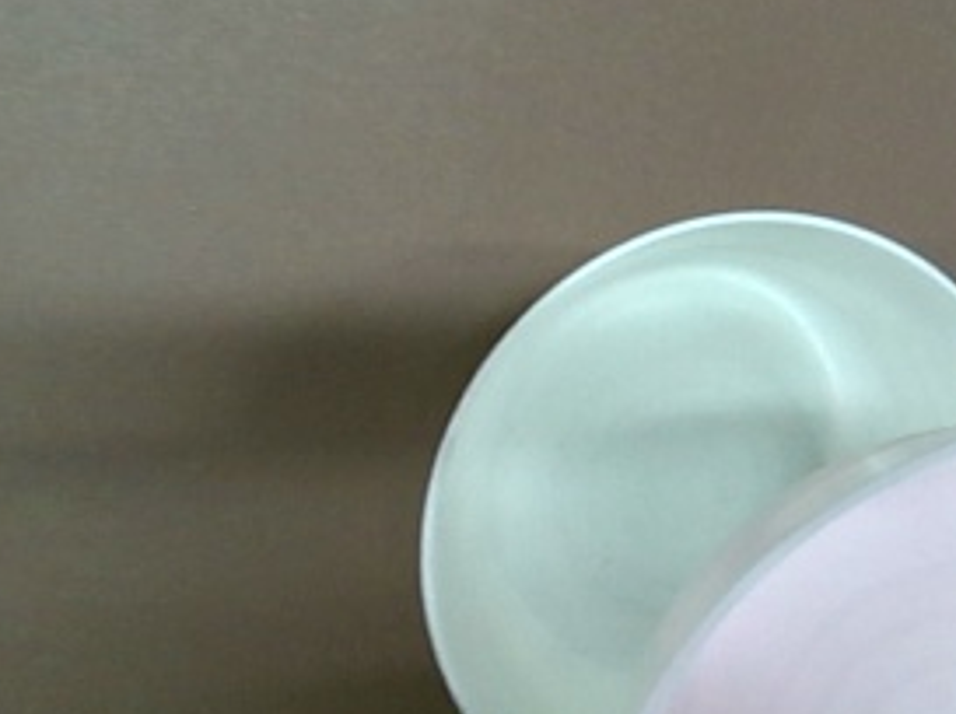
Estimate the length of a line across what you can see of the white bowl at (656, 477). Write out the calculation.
Real size ≈ 12.2 cm
Edge pixels: (441, 670), (903, 247)
Apparent size = sqrt((903 - 441)^2 + (670 - 247)^2) = 626 px
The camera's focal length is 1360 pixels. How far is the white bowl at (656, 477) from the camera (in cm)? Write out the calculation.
Depth = focal length * real size / apparent size = 1360 * 12.2 / 626 = 26.5 cm
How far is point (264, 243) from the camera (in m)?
0.262
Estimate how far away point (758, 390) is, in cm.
28.7
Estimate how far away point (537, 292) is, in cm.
27.8
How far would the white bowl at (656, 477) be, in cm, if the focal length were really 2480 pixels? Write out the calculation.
Depth = focal length * real size / apparent size = 2480 * 12.2 / 626 = 48.3 cm
